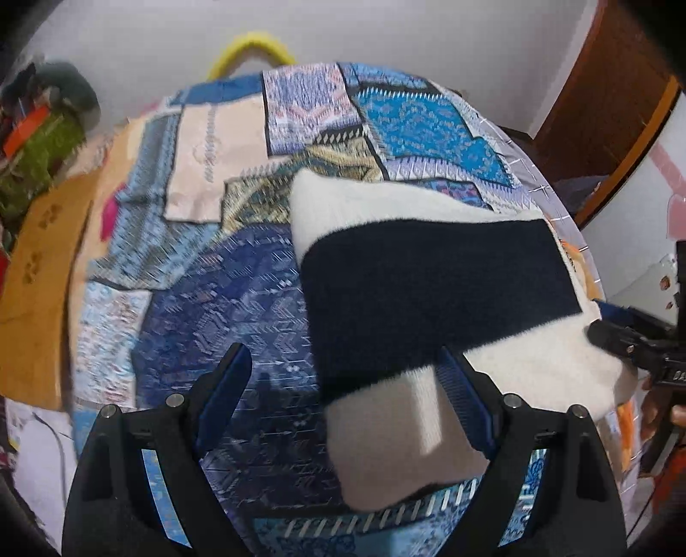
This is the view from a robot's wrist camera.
farther from viewpoint the spot at pixel x=538, y=105 vs the spot at pixel x=453, y=291	spot at pixel x=538, y=105
measured depth of the spot at pixel x=431, y=357 (cm)	11.6
farther target (the spot at pixel x=239, y=133, the spot at pixel x=200, y=357)	spot at pixel x=239, y=133
dist the spot at pixel x=453, y=291 to the spot at pixel x=200, y=357 (cm)	18.2
3D dist the spot at pixel x=431, y=357 to the spot at pixel x=538, y=105 (cm)	243.0
the spot at pixel x=516, y=129 depth from viewpoint (cm)	158.9
distance camera to the spot at pixel x=489, y=280 (cm)	13.9
